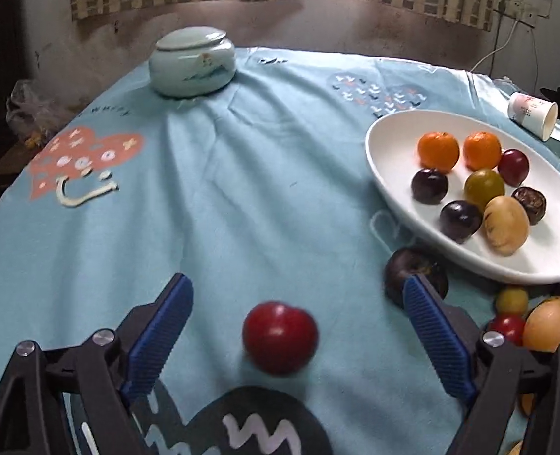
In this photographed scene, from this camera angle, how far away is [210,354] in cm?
16.1

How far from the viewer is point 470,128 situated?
315mm

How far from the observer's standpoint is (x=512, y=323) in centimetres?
14.4

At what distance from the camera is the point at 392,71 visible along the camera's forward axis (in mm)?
462

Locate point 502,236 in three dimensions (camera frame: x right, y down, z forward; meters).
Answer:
(0.169, 0.012, 0.188)

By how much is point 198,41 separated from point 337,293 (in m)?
0.372

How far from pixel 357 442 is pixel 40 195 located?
1.090 feet

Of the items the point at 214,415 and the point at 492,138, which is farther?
the point at 492,138

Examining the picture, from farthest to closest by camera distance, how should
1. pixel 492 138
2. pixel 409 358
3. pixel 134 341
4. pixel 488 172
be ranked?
pixel 492 138
pixel 488 172
pixel 409 358
pixel 134 341

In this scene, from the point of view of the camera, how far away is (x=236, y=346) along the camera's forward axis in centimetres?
16.6

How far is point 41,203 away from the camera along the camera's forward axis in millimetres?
230

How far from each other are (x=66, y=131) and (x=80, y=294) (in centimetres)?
26.7

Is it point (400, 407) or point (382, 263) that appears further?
point (382, 263)

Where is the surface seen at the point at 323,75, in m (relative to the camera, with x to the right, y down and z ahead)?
(0.068, -0.241, 0.439)

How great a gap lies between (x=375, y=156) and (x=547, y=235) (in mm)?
197

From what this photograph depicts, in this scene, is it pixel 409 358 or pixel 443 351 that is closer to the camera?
pixel 443 351

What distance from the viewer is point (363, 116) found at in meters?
0.362

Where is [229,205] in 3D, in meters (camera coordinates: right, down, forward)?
(-0.041, -0.018, 0.244)

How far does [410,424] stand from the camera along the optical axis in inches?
5.18

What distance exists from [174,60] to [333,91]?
234 millimetres

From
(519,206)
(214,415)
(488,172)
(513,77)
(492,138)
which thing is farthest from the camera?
(513,77)

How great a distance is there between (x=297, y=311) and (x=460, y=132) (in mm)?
315

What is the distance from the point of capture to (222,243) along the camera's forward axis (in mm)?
217
